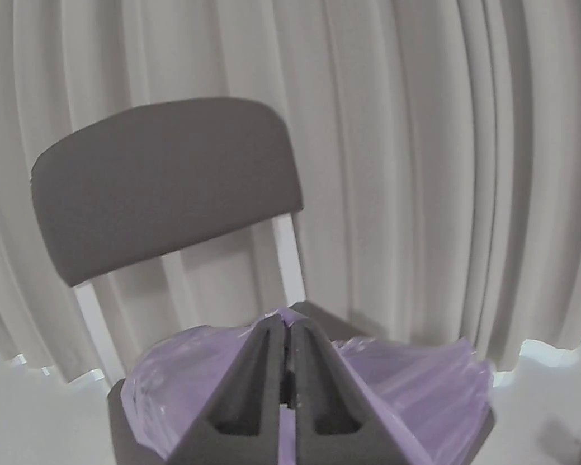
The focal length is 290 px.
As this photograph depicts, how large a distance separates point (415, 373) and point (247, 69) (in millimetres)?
550

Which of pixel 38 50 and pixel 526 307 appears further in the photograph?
pixel 526 307

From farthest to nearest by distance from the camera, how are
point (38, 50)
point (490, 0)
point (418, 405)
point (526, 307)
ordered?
point (526, 307)
point (38, 50)
point (490, 0)
point (418, 405)

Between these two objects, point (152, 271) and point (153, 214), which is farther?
point (152, 271)

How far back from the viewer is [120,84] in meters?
0.510

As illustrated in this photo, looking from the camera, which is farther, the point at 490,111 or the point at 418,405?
the point at 490,111

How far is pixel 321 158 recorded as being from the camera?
570 mm

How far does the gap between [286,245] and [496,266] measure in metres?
0.466

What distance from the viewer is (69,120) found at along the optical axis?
536mm

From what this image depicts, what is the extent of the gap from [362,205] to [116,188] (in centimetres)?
45.2

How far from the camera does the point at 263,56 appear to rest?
0.454 m

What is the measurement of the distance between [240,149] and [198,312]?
1.367ft

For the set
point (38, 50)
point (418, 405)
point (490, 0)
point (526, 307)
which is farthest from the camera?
point (526, 307)

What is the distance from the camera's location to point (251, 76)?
486 millimetres

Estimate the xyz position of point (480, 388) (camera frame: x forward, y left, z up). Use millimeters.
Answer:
(294, -218, -191)

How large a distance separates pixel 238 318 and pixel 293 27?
0.667 m

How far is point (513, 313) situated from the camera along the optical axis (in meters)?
0.660

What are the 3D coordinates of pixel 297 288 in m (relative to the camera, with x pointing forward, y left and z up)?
(0.581, -0.014, -0.111)

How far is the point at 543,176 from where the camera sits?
515mm

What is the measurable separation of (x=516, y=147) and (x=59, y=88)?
3.543 ft

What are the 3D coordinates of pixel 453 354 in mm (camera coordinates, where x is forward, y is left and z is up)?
(326, -196, -155)

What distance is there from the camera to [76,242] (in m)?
0.332

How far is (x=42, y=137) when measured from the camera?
0.552m
